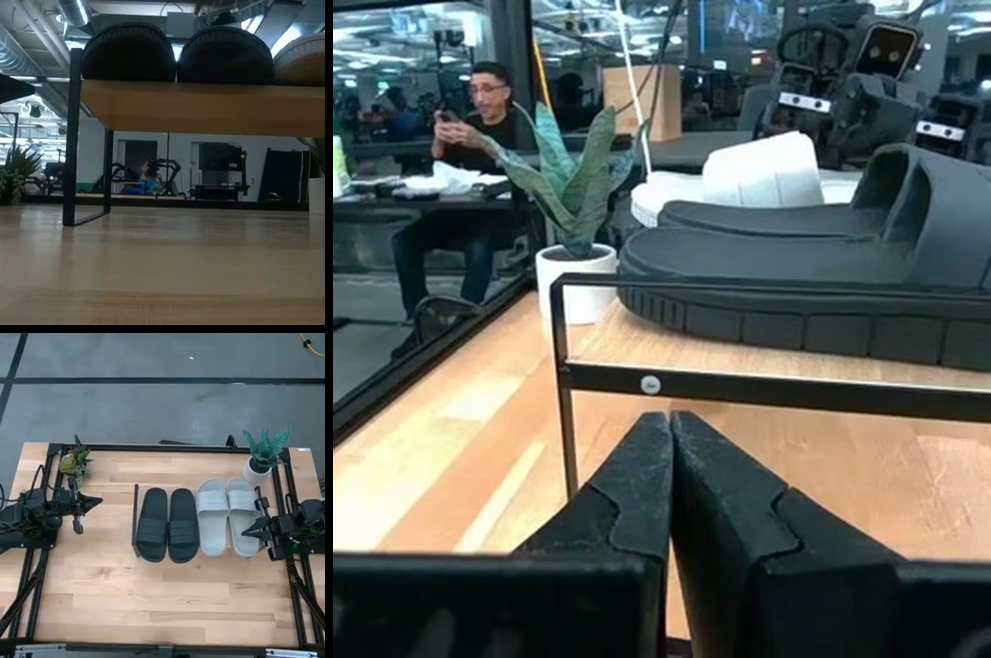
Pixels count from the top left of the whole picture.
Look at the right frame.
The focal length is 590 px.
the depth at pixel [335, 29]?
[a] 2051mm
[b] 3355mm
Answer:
[b]
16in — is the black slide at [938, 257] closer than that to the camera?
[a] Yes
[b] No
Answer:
[a]
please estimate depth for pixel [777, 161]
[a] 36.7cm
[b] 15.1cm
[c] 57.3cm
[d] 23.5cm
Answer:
[a]
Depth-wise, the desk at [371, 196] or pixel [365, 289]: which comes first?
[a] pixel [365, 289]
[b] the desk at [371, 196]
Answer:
[b]
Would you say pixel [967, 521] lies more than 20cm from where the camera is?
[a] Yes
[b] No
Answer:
[a]
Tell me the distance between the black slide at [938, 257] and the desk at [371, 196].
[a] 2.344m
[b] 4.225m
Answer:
[a]
